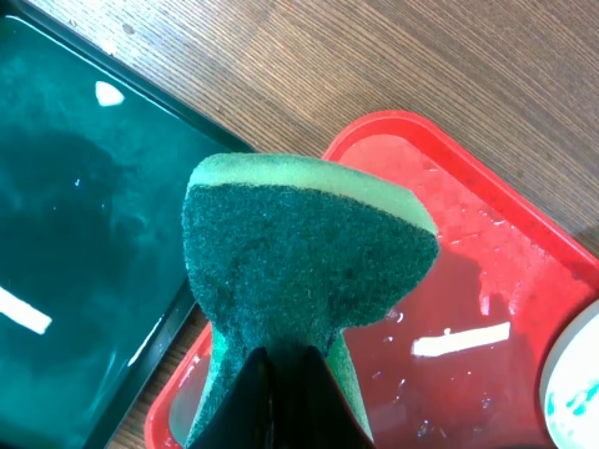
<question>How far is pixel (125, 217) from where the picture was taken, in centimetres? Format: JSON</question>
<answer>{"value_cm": 25.1}</answer>
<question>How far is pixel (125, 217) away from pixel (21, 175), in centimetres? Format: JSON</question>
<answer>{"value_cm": 6.4}</answer>
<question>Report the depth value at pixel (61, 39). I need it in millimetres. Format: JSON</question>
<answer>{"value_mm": 226}</answer>
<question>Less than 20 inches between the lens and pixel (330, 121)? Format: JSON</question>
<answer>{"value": true}</answer>
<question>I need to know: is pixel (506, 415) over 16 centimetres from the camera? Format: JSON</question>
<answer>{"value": true}</answer>
